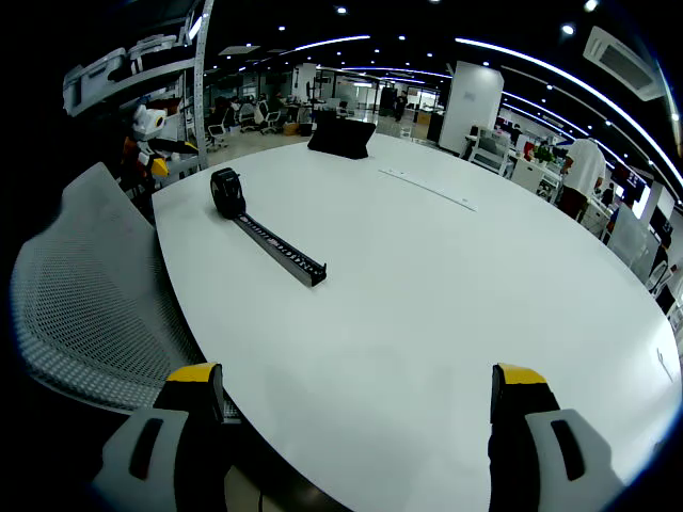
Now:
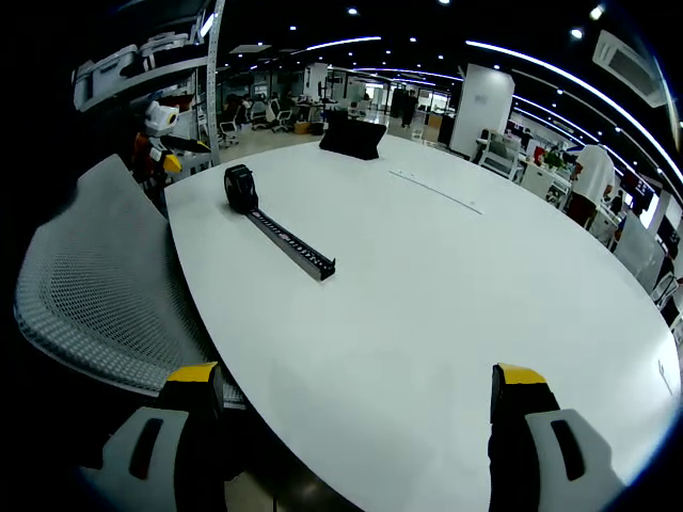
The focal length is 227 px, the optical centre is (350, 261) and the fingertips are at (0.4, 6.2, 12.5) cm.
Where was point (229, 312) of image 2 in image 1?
[218, 322]
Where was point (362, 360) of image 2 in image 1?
[357, 365]
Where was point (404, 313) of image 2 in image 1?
[400, 315]
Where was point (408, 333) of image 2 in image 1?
[403, 335]
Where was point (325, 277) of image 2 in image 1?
[317, 282]
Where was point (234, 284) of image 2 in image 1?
[222, 292]
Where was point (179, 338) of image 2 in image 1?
[169, 354]
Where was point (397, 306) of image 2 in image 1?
[392, 308]
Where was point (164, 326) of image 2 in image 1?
[153, 343]
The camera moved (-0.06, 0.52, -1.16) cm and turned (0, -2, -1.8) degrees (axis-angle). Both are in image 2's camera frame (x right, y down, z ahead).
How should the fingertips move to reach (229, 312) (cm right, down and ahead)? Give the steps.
Same point in image 1: (218, 322)
Lens distortion: too large to triangulate
Depth ≈ 23.8 cm
Right of the camera ≈ -14.3 cm
Down from the camera ≈ 6.0 cm
From the fingertips = (right, down, depth) − fingertips = (-14.3, 6.0, 23.8) − (0.4, 6.2, 12.5) = (-14.7, -0.2, 11.3) cm
Is that point where the fingertips would close? no
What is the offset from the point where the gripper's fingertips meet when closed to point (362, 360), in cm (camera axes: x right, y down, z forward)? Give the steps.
Same point in image 1: (357, 365)
Lens distortion: small
Without the rotation = (357, 365) rotated by (0, 2, 1.8) degrees = (362, 365)
Disparity in y = 365 − 360 = 5 px, too small to triangulate
Depth ≈ 21.4 cm
Right of the camera ≈ 1.2 cm
Down from the camera ≈ 10.0 cm
From the fingertips = (right, down, depth) − fingertips = (1.2, 10.0, 21.4) − (0.4, 6.2, 12.5) = (0.8, 3.8, 8.9) cm
Is that point where the fingertips would close? no
